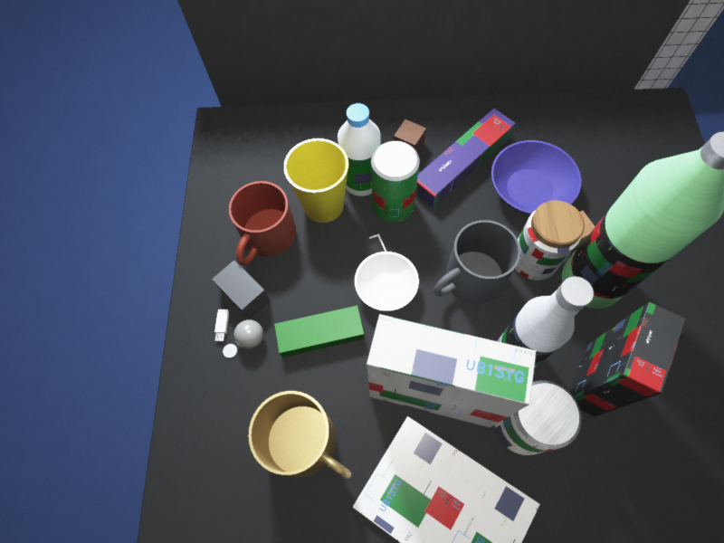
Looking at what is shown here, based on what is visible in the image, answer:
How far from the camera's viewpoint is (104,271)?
1.684m

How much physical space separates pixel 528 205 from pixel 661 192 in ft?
0.940

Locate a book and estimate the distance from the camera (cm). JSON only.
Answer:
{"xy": [442, 495], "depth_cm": 60.9}

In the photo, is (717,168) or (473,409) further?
(473,409)

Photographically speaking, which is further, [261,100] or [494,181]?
[261,100]

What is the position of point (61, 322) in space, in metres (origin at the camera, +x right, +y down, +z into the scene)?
(-0.973, 0.165, 1.615)

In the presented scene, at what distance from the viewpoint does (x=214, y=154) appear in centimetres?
84.4

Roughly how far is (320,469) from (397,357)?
228 millimetres

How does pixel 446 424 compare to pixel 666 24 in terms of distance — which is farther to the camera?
pixel 666 24

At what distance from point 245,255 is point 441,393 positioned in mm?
382

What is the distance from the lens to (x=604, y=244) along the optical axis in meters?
0.598

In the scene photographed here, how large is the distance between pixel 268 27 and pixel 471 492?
0.818m

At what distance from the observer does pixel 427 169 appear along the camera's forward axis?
0.776 m

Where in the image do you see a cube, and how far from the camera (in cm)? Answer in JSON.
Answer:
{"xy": [411, 135], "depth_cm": 80.0}

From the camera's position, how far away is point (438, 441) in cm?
63.5

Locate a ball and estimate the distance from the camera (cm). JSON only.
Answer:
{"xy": [248, 334], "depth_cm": 67.4}

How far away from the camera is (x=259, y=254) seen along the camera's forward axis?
2.500ft

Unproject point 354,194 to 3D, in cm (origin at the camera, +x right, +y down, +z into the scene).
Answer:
(-1.2, -12.4, 80.1)

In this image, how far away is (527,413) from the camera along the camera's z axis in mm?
553

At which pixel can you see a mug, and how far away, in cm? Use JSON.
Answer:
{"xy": [261, 214], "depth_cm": 78.9}

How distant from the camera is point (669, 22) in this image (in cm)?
90.4
